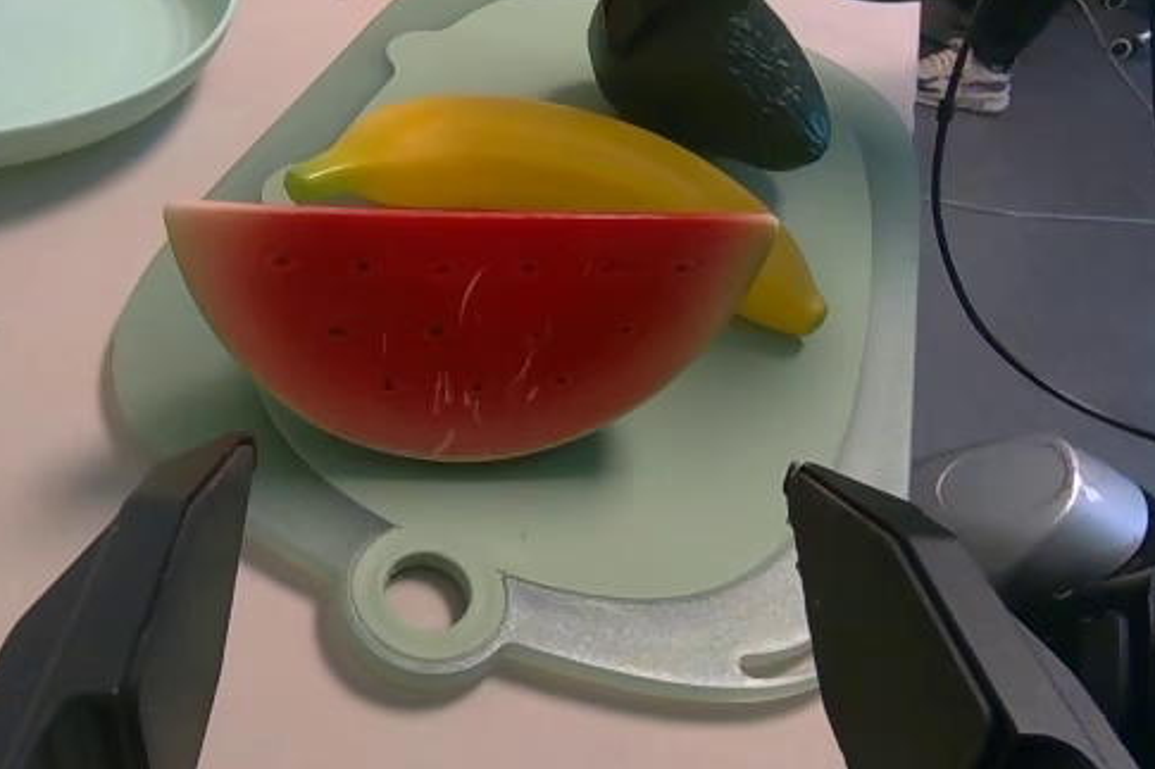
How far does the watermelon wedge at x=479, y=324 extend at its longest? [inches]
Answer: 4.5 in
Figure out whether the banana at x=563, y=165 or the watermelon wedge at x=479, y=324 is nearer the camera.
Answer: the watermelon wedge
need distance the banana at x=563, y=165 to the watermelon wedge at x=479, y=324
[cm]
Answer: 10.6 cm
